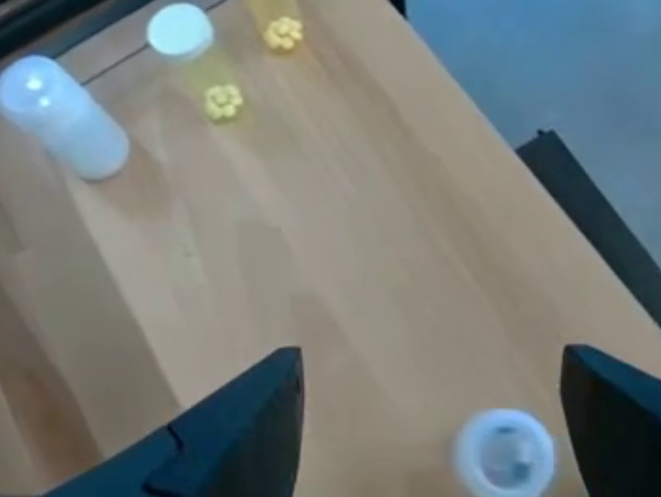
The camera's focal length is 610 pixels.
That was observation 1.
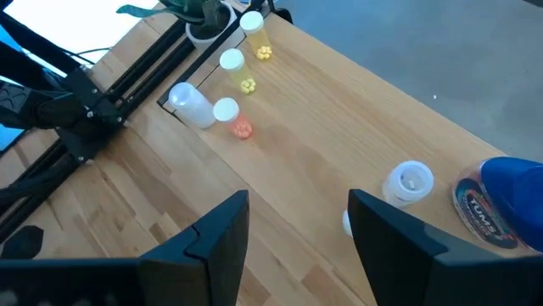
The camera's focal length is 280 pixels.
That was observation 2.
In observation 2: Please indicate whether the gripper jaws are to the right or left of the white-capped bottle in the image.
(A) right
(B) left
A
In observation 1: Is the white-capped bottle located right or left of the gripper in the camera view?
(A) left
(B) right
B
